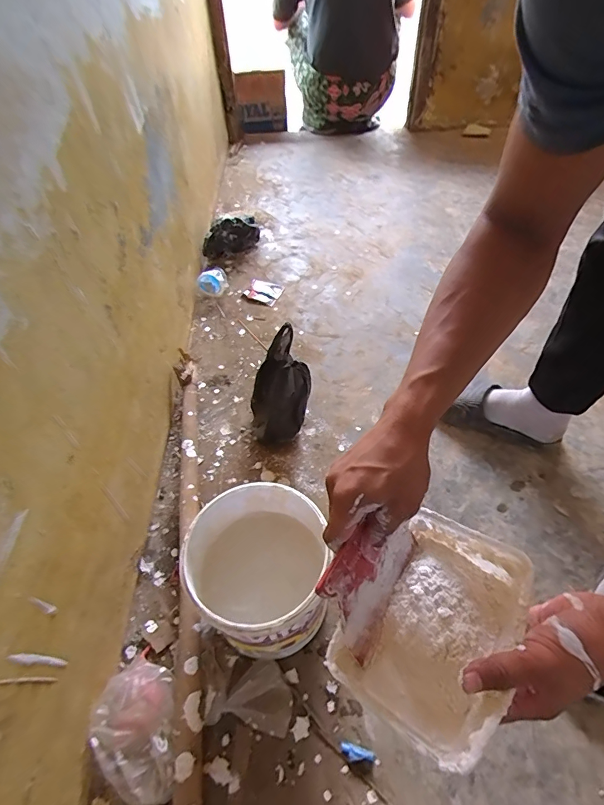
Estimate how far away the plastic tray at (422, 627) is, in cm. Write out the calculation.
Edge pixels: (505, 544), (414, 747)
Actual size: about 19.3 cm
Apparent size = sqrt((505 - 414)^2 + (747 - 544)^2) = 222 px
Focal length: about 410 px
Depth = focal length * actual size / apparent size = 410 * 19.3 / 222 = 35.6 cm
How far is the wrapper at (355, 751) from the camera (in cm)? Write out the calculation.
Edge pixels: (339, 748), (376, 758)
Actual size: about 4.7 cm
Apparent size = sqrt((376 - 339)^2 + (758 - 748)^2) = 38 px
Depth = focal length * actual size / apparent size = 410 * 4.7 / 38 = 50.7 cm
